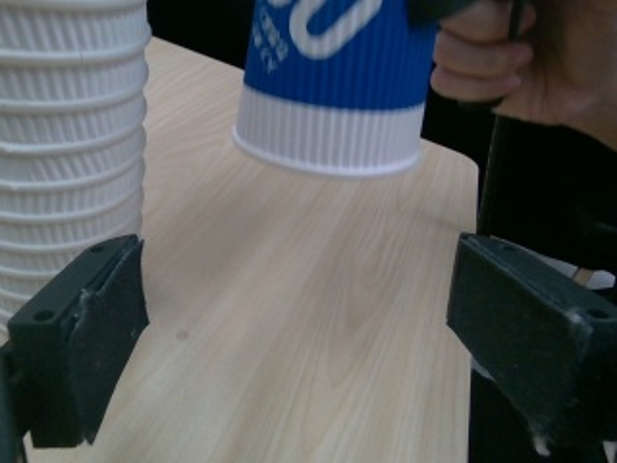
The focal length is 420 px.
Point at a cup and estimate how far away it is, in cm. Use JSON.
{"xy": [340, 54], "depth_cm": 13.5}
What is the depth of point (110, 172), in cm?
15.7
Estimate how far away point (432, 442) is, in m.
0.200
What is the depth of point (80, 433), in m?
0.068
